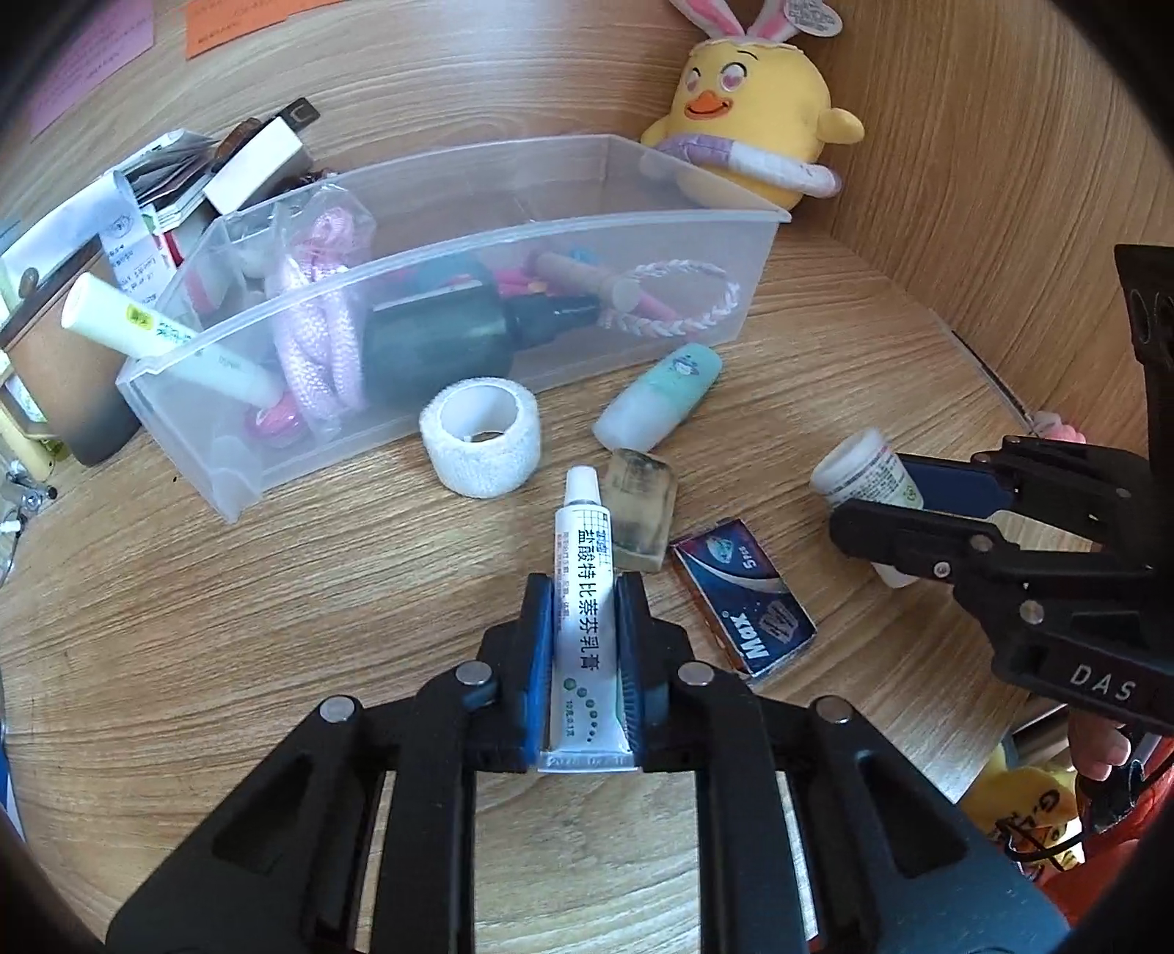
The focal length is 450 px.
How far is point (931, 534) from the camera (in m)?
0.096
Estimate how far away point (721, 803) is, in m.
0.049
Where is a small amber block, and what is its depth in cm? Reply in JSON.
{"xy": [643, 518], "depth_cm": 13.8}
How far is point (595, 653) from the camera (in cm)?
10.4
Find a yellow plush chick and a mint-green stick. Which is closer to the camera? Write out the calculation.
Yellow plush chick: at (749, 111), depth ≈ 23.8 cm
Mint-green stick: at (657, 397), depth ≈ 16.7 cm
Compare the depths: 16.7 < 23.8
Closer to the camera: mint-green stick
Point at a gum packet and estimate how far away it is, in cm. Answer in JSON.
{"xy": [745, 606], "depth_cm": 12.4}
